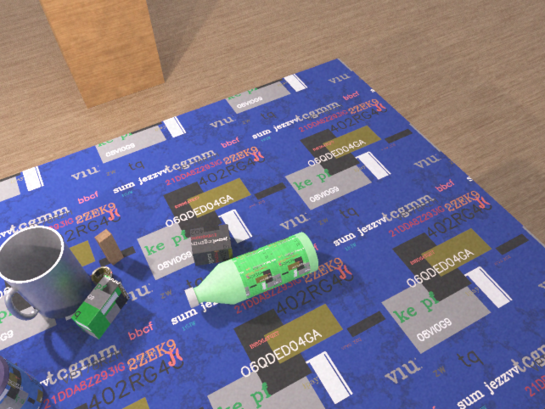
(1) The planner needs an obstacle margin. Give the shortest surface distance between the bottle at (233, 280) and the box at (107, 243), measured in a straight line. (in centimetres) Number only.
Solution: 14.8
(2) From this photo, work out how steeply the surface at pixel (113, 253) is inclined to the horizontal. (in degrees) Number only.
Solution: 90
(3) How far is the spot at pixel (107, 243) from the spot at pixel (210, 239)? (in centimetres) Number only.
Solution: 17.0
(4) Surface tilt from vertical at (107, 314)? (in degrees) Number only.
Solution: 0
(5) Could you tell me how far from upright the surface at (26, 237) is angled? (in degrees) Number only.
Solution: 0
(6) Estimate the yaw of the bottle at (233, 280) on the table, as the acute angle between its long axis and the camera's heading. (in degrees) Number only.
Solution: 64
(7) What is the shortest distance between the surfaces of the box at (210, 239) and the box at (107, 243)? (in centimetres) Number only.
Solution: 12.4
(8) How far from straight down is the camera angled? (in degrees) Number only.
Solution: 38
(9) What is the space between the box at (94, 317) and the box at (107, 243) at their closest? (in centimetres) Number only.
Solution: 4.9
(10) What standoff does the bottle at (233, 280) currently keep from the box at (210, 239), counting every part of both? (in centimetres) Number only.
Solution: 2.1
